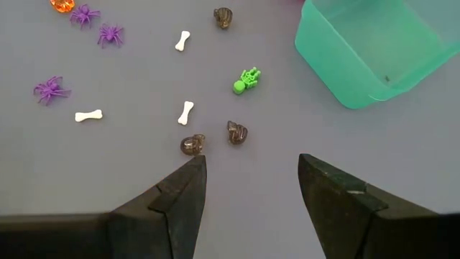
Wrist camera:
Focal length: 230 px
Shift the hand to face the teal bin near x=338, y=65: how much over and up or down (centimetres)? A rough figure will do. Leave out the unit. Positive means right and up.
+9, +4
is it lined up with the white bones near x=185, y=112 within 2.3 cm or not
nope
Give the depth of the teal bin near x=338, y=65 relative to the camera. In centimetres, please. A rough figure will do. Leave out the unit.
22
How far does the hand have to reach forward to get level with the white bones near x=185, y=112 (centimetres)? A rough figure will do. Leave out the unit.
13
